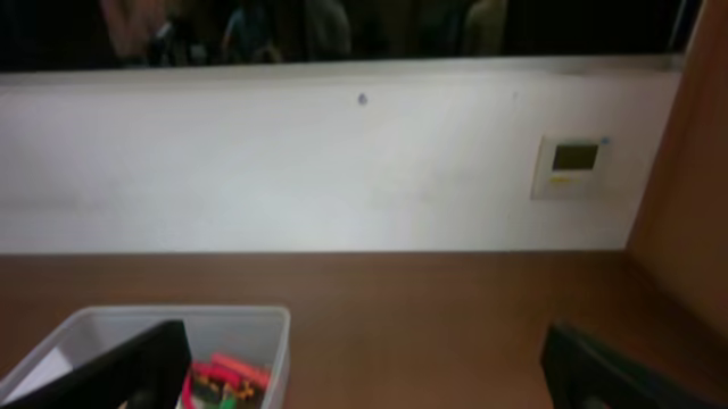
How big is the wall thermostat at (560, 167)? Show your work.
Real size ~ 13.5 cm
Endpoints: (536, 167), (604, 167)
Apparent size = 604 - 536 = 68 px
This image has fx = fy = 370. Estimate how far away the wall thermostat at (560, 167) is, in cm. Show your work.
Distance from the camera = focal length * real size / apparent size = 370 * 13.5 / 68 = 73.5 cm
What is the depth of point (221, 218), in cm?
80.6
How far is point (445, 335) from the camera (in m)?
0.603
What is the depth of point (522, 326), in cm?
61.5
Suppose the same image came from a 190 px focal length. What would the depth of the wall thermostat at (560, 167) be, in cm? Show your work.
Distance from the camera = focal length * real size / apparent size = 190 * 13.5 / 68 = 37.7 cm
